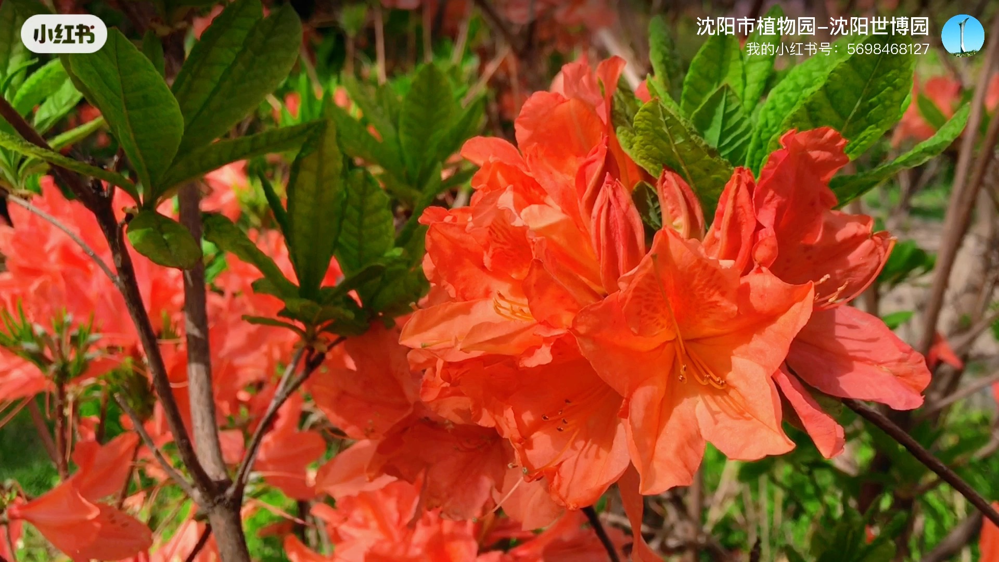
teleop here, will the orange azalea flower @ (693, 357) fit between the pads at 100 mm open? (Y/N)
Y.
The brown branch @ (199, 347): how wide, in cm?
0.8 cm.
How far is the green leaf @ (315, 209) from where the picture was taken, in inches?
12.6 in.
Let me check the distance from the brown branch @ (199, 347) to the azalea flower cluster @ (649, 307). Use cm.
15.4 cm.
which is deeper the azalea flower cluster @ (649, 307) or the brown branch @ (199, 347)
The brown branch.
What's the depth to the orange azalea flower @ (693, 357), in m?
0.275 m.
